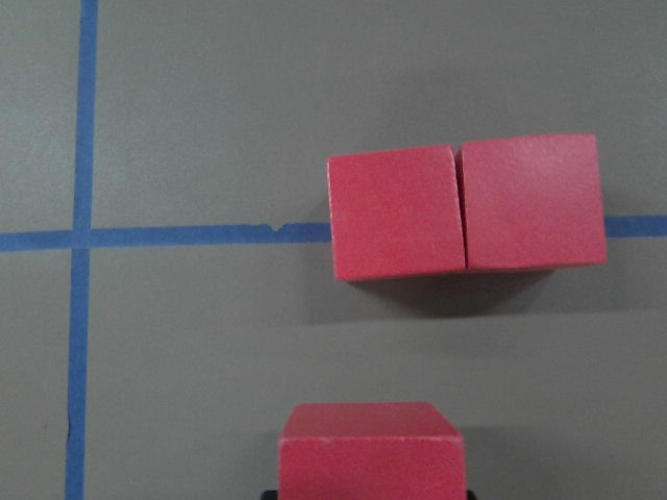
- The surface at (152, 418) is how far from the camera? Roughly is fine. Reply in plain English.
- Its depth is about 24cm.
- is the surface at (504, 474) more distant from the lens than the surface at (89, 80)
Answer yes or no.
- no
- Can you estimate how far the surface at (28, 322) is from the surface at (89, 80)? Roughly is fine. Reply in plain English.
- approx 13cm
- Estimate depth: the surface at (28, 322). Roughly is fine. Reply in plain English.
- 25cm from the camera.
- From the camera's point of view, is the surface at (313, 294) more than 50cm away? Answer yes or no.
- no
